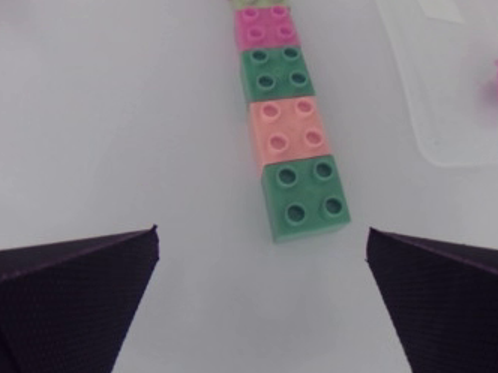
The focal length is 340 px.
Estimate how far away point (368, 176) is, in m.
0.169
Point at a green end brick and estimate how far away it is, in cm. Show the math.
Location: (306, 195)
Opposite edges: (267, 205), (342, 190)
Size in the image = sqrt((342 - 267)**2 + (205 - 190)**2) = 76 px
Actual size ~ 3.3 cm
Distance from the camera = focal length * actual size / size in the image = 340 * 3.3 / 76 = 14.8 cm
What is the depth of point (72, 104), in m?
0.170
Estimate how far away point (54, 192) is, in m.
0.149
